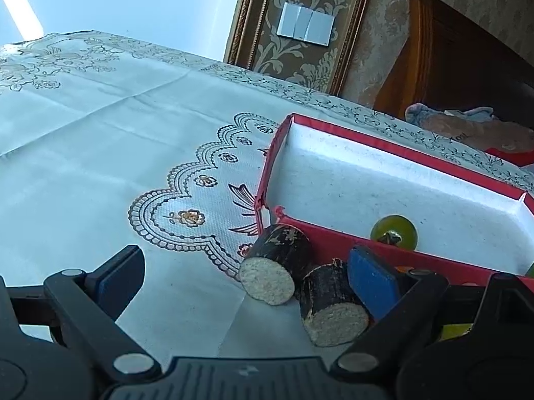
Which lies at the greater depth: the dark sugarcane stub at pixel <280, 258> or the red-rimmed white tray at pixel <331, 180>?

red-rimmed white tray

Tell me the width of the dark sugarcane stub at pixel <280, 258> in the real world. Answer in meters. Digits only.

0.031

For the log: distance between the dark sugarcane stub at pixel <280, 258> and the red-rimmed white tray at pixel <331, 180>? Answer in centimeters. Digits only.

17.6

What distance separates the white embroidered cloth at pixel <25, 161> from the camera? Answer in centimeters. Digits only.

24.9

